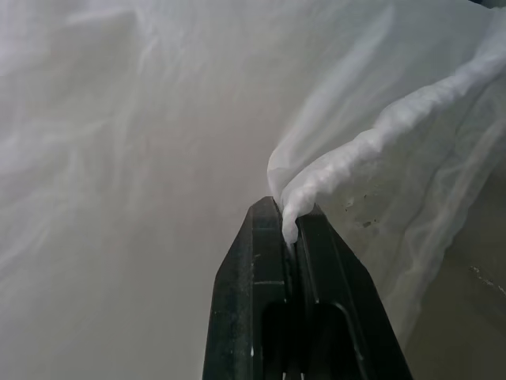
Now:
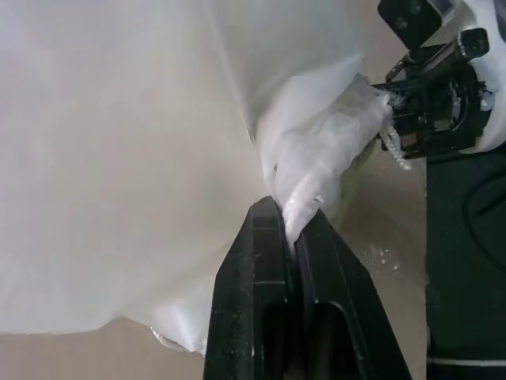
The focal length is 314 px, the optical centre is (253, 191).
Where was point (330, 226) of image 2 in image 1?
on the gripper
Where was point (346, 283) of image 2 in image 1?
on the gripper
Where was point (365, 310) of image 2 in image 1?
on the gripper
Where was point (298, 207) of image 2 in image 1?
moved
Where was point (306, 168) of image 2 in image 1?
moved
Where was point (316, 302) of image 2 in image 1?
on the gripper
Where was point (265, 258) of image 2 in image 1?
on the gripper
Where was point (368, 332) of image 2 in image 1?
on the gripper
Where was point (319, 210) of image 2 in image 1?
on the gripper
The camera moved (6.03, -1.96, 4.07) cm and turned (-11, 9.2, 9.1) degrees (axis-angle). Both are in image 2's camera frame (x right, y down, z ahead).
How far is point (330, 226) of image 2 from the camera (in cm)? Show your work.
In image 1: it moves with the camera, so can't triangulate
Depth by eye ~ 7.0 cm
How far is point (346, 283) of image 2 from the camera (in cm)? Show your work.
In image 1: it moves with the camera, so can't triangulate
Depth by eye ~ 6.0 cm
